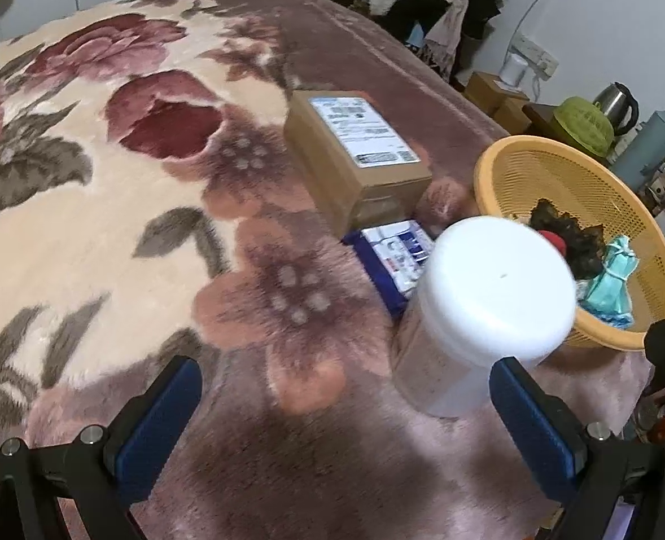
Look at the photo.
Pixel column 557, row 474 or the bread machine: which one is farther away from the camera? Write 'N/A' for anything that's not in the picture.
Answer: N/A
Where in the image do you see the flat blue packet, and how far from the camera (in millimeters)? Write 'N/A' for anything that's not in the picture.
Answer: column 396, row 252, 326 millimeters
